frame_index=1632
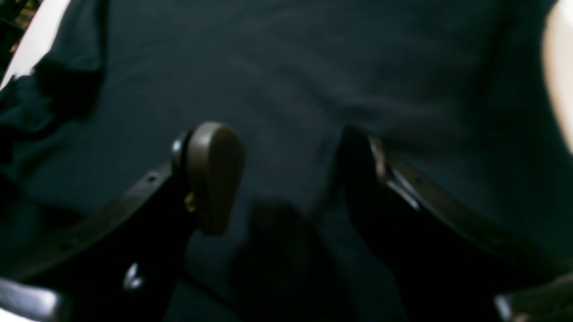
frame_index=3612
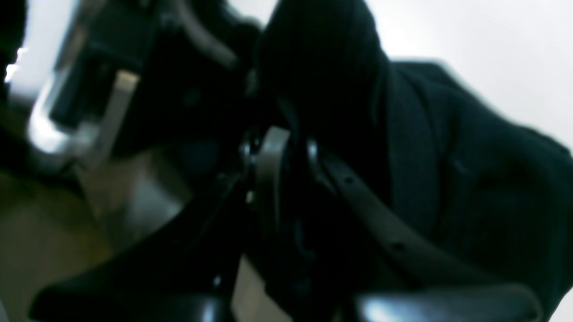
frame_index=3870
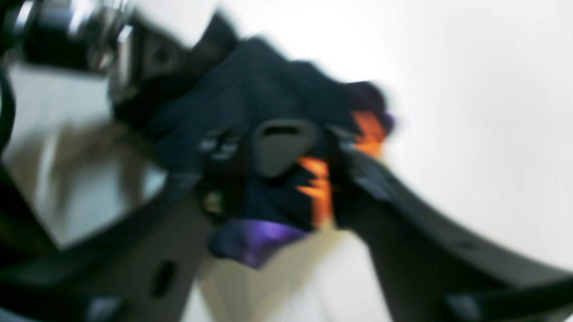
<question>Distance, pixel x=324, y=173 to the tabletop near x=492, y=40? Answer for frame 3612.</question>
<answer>19.2 cm.</answer>
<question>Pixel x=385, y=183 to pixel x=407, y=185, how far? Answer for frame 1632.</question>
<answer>0.7 cm.</answer>
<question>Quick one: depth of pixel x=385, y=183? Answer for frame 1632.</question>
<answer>7.4 cm.</answer>
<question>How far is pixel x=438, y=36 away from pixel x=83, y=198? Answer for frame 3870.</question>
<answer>37.4 cm.</answer>
